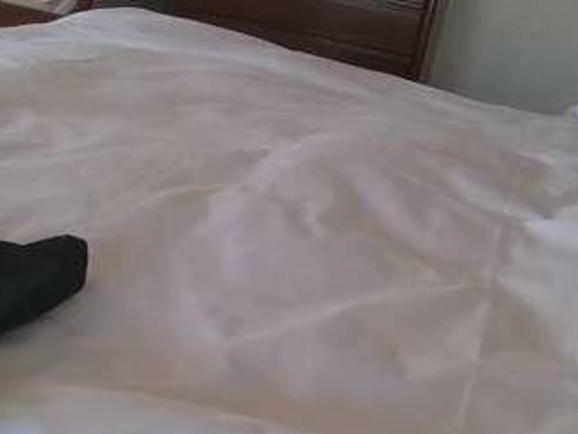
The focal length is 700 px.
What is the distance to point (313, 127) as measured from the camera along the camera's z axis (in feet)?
3.04

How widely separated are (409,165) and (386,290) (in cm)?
29.8

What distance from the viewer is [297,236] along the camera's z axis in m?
0.60

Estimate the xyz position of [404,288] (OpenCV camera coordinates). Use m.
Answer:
(0.091, 0.057, 0.549)

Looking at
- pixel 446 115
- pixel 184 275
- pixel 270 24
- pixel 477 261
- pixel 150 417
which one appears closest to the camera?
pixel 150 417

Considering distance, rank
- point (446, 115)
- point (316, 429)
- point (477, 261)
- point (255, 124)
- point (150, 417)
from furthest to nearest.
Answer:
point (446, 115) → point (255, 124) → point (477, 261) → point (316, 429) → point (150, 417)

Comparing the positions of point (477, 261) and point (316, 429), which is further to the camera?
point (477, 261)

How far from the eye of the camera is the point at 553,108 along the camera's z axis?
326.8 centimetres

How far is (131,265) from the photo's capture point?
517mm

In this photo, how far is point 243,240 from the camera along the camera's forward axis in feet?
1.90

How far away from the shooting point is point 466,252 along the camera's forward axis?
632 mm

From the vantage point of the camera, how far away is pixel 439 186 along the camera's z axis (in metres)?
0.77

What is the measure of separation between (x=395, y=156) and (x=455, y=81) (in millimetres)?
2691

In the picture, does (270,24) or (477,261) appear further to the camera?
(270,24)

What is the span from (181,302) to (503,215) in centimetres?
39.1

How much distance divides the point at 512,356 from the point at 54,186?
0.40 metres

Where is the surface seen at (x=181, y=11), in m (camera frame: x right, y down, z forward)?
(-0.473, -0.889, 3.174)

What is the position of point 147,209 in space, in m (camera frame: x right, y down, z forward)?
(-0.121, -0.005, 0.599)

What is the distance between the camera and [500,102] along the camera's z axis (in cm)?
333.2

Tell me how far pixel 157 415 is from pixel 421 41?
9.072ft

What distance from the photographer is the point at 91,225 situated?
0.56 meters

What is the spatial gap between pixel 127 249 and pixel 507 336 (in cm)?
29.2

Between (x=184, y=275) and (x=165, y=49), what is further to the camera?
(x=165, y=49)
